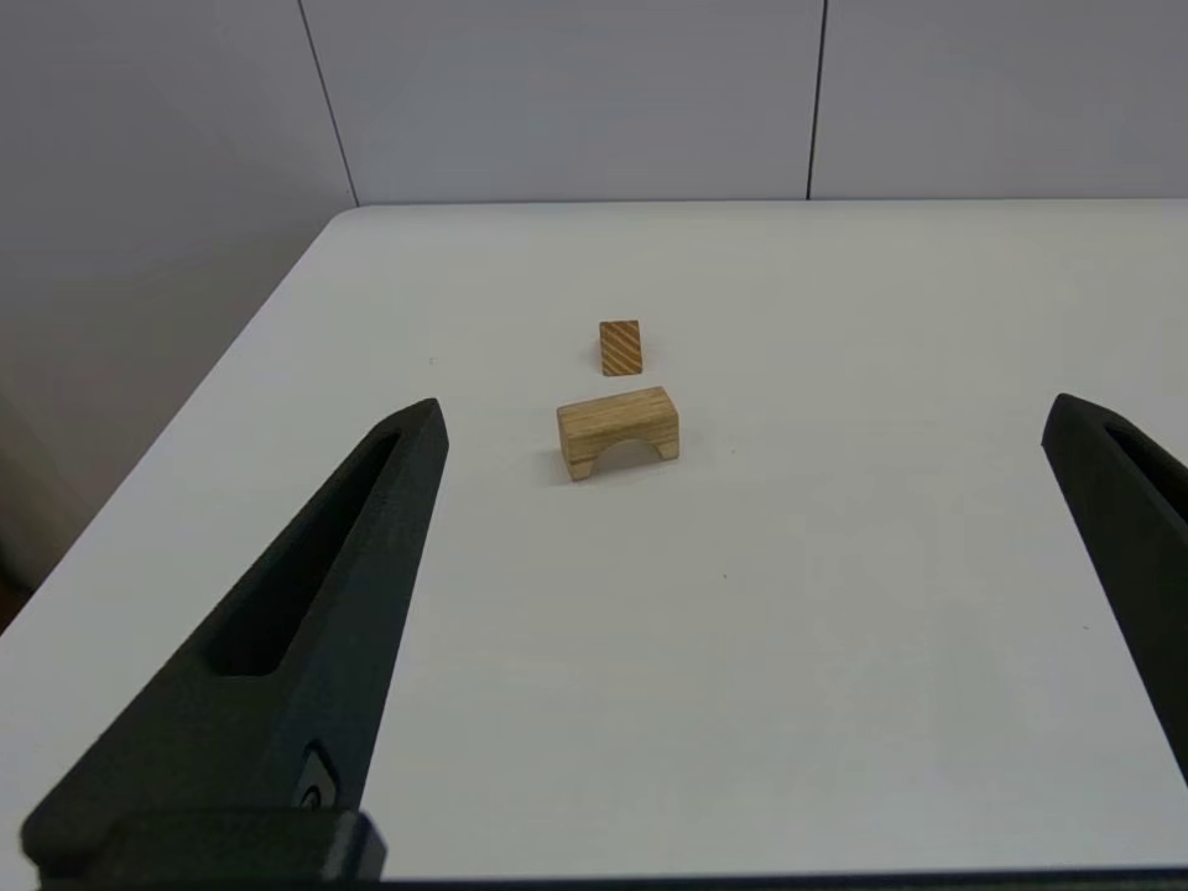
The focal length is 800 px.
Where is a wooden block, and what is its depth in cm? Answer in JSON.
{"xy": [629, 416], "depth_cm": 41.6}
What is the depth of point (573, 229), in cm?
65.7
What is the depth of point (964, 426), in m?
0.462
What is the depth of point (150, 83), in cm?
62.8
